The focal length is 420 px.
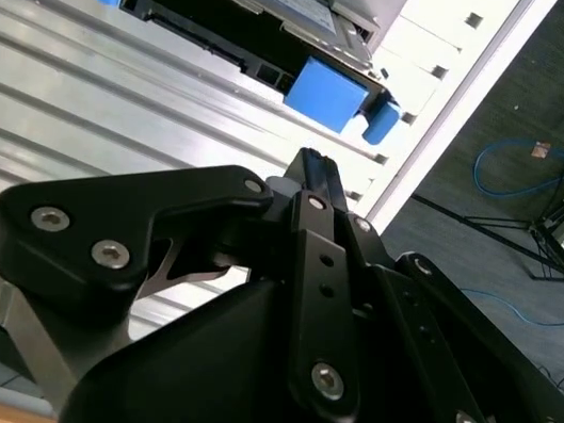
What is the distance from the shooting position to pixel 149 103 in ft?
1.072

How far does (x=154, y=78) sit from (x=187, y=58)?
0.031 m

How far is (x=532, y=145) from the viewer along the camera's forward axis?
120.8 cm

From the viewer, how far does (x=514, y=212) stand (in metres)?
1.335

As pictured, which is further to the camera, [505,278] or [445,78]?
[505,278]

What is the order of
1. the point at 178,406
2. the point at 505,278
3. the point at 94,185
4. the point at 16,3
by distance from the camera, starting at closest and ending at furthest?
the point at 178,406, the point at 94,185, the point at 16,3, the point at 505,278

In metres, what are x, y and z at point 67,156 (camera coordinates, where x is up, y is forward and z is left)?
(0.047, 0.355, 0.182)

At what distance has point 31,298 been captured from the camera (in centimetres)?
7.3

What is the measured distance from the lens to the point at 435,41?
11.57 inches

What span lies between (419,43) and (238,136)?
0.152 metres

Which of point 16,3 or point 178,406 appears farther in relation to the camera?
point 16,3

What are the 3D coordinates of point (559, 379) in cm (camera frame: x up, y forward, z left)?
(-68.9, 172.4, -113.4)

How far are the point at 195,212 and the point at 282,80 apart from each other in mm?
82

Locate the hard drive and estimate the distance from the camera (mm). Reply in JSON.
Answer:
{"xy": [220, 22], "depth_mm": 148}

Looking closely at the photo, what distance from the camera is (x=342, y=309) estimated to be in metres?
0.082

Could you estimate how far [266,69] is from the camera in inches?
6.19

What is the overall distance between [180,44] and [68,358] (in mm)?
278

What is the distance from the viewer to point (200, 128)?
33.7 centimetres
